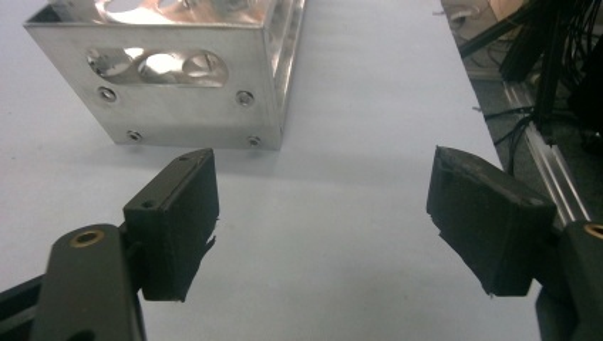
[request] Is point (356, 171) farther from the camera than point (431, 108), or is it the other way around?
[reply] point (431, 108)
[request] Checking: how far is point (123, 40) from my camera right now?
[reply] 5.1 inches
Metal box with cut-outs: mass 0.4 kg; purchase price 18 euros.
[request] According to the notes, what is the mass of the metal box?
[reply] 0.4 kg
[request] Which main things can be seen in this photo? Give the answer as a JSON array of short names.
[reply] ["metal box with cut-out holes", "black gripper fingers", "white table surface", "dark cables"]
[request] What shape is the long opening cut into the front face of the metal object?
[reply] It is a long slot with rounded ends.
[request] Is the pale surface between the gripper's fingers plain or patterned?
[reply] It is plain, with no printed pattern.
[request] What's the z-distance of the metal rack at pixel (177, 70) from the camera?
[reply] 5.8 inches
